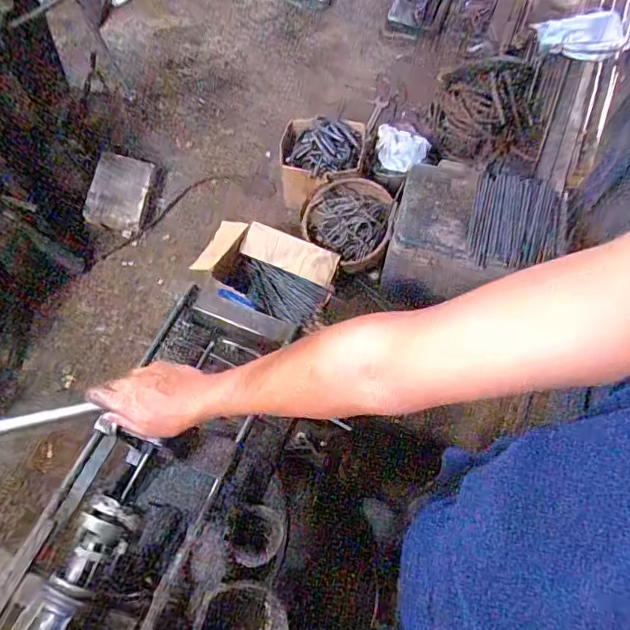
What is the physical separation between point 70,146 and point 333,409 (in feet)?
5.20

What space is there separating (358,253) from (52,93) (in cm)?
110.6

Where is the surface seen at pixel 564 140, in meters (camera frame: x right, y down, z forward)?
(1.143, -0.796, 2.103)

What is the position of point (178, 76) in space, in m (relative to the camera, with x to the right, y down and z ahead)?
(-0.623, -1.089, 2.150)

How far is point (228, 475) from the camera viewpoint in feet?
2.28

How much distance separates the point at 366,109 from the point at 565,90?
2.964 ft

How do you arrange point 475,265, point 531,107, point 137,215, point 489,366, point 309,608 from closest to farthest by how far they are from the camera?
point 489,366, point 309,608, point 475,265, point 137,215, point 531,107

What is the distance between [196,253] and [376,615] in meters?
1.39

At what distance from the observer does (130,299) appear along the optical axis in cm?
160.9

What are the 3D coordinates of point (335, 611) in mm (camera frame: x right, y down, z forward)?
(30, 435, 662)

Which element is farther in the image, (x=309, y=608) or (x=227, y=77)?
(x=227, y=77)

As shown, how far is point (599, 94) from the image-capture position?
7.102 ft

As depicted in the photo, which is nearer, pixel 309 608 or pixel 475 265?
pixel 309 608

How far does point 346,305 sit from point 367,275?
126mm

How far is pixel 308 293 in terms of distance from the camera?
157.4 centimetres

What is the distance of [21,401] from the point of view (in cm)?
135.3

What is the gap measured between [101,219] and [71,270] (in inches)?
9.06

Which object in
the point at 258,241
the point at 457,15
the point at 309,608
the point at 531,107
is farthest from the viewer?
the point at 457,15

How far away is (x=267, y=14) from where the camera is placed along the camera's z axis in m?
2.43

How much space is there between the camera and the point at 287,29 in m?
2.43

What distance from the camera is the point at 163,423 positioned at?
509 millimetres

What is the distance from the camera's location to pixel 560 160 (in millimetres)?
2084

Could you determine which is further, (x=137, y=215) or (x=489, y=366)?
(x=137, y=215)
